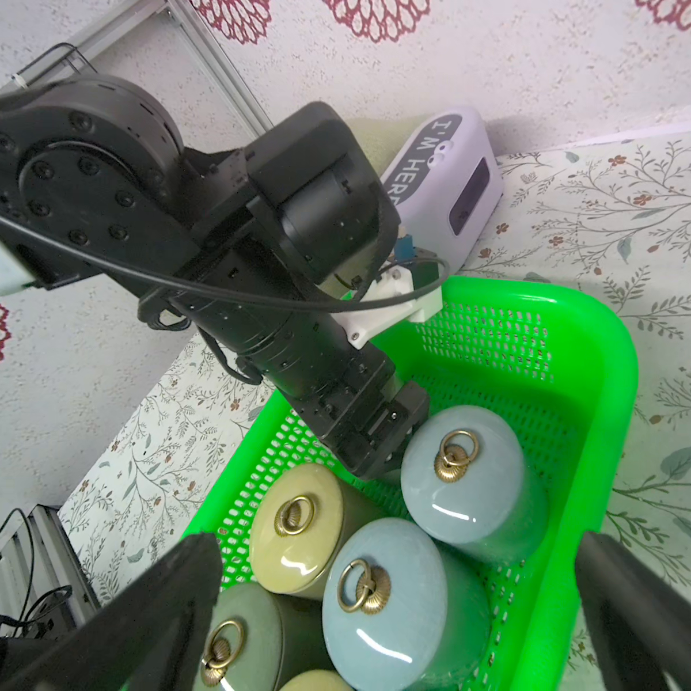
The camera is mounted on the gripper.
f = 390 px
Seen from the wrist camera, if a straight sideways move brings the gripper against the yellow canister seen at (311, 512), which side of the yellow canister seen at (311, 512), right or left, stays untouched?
left
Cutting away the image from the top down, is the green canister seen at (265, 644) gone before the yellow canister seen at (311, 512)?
no
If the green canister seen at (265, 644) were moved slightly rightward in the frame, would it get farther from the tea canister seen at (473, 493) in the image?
no
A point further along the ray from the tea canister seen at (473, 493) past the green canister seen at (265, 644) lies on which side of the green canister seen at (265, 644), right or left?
left
